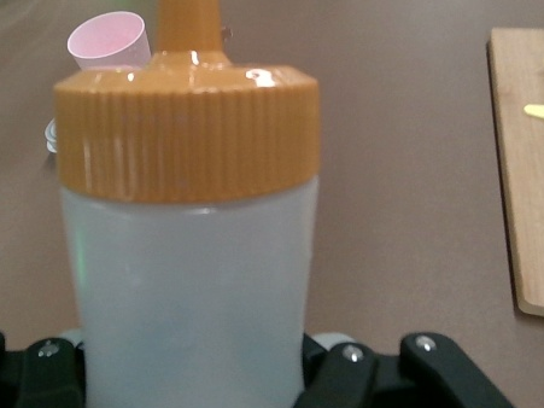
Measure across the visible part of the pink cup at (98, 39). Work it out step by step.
True span ≈ 8.0 cm
Edge pixels: (67, 41), (146, 38)
Span in pixels = √((146 − 67)² + (41 − 38)²) = 79 px
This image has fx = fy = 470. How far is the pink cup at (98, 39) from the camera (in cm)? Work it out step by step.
Depth = focal length × true span ÷ span in pixels = 470 × 8.0 ÷ 79 = 47.6 cm
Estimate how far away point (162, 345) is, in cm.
8.2
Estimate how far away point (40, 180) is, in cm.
50.3
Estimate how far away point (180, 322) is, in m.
0.081
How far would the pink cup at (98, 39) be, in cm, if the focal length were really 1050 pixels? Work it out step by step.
Depth = focal length × true span ÷ span in pixels = 1050 × 8.0 ÷ 79 = 106.3 cm
